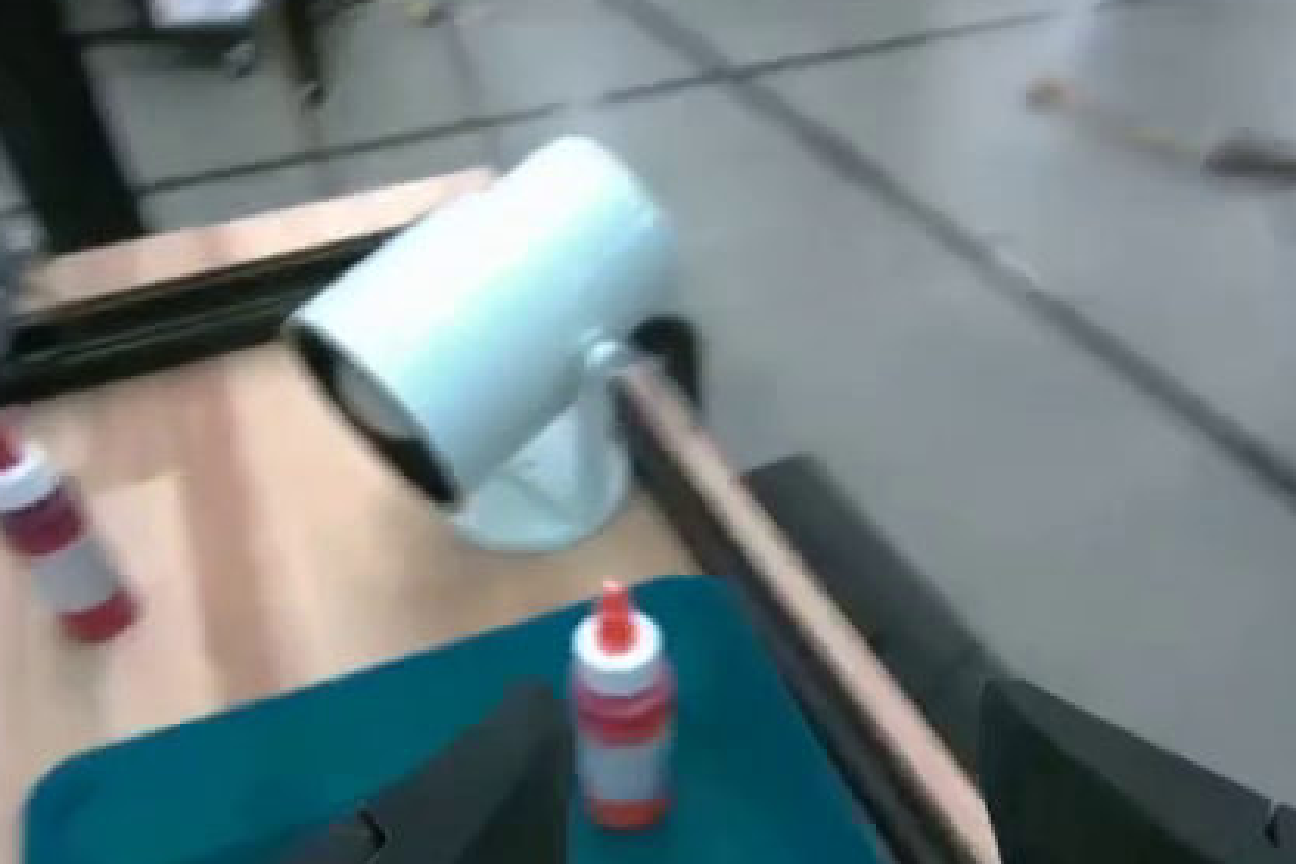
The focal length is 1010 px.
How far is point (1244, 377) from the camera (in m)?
2.01
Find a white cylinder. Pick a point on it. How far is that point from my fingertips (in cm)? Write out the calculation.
Where the fingertips would meet: pixel (777, 713), depth ≈ 10.9 cm
White cylinder: pixel (445, 340), depth ≈ 39.9 cm
Forward = object depth − fingertip depth = 39.9 − 10.9 = 29.0 cm
Right of the fingertips ≈ -10.4 cm
Down from the fingertips ≈ -9.9 cm
Distance = √(forward² + right² + down²) = √(29.0² + (-10.4)² + (-9.9)²) = 32.4 cm
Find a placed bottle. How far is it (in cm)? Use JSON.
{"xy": [626, 688], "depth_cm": 33.4}
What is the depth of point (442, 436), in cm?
40.0
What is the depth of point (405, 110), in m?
3.03
